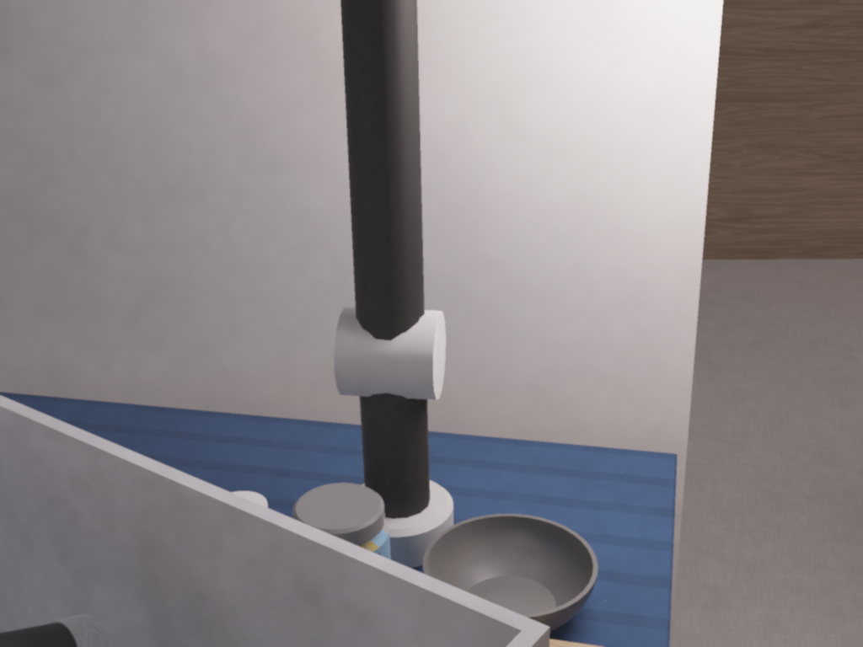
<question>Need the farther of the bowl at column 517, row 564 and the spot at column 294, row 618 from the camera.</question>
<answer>The bowl at column 517, row 564</answer>
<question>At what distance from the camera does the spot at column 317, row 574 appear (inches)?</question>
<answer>About 16.9 inches</answer>
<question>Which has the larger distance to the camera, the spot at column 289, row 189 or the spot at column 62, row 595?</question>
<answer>The spot at column 289, row 189</answer>
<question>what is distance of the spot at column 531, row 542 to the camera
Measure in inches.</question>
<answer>About 29.9 inches</answer>
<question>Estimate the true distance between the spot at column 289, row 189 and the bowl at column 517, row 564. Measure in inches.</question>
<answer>About 17.1 inches</answer>
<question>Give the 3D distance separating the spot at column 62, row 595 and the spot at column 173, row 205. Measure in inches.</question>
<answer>About 21.4 inches</answer>
